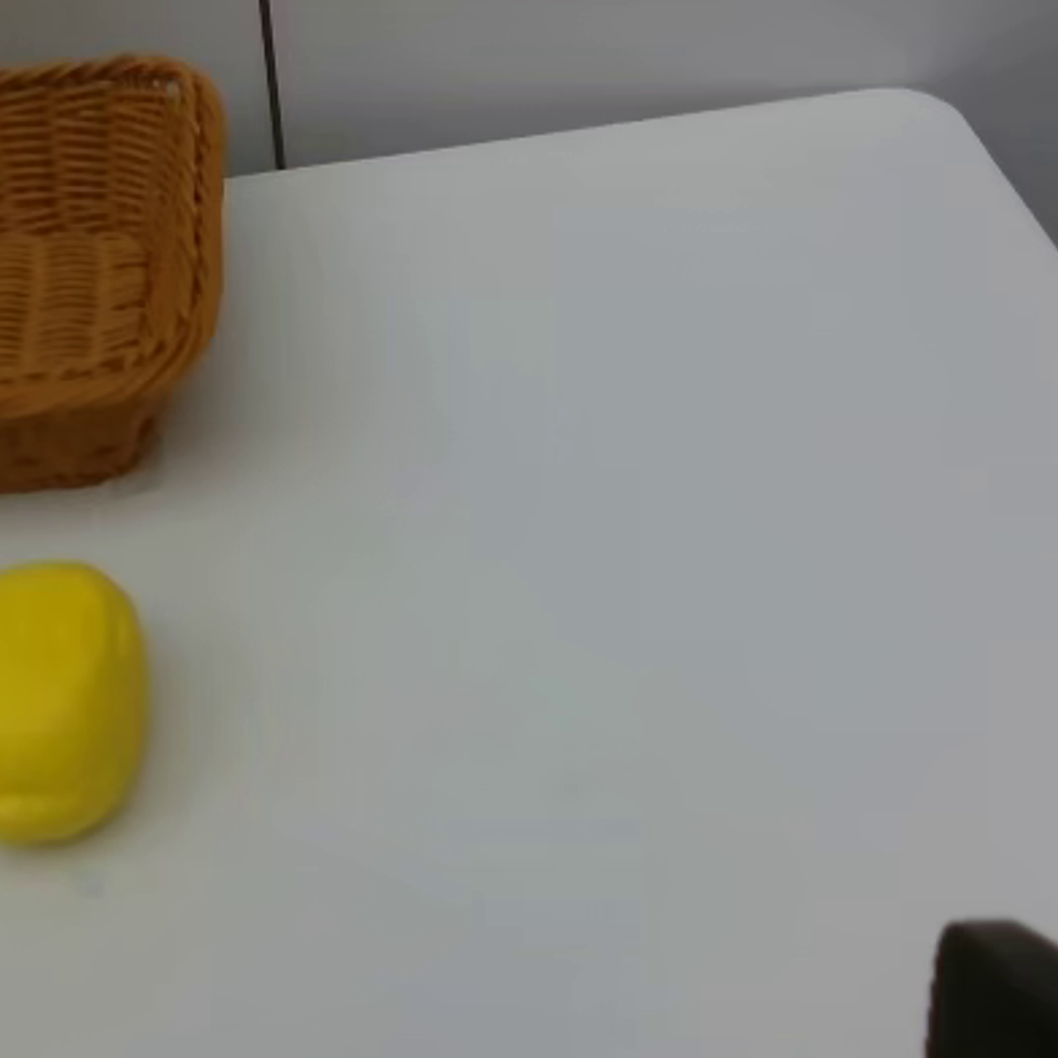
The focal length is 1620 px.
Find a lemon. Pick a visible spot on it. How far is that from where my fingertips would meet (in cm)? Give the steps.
Where the fingertips would meet: pixel (354, 1024), depth ≈ 12.0 cm
Lemon: pixel (36, 689), depth ≈ 42.2 cm
Forward = object depth - fingertip depth = 42.2 - 12.0 = 30.2 cm
Right of the fingertips ≈ -7.1 cm
Down from the fingertips ≈ -0.9 cm
Distance = sqrt(forward^2 + right^2 + down^2) = sqrt(30.2^2 + (-7.1)^2 + (-0.9)^2) = 31.0 cm
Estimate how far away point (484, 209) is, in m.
0.646
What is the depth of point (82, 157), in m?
0.632
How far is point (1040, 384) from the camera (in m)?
0.553
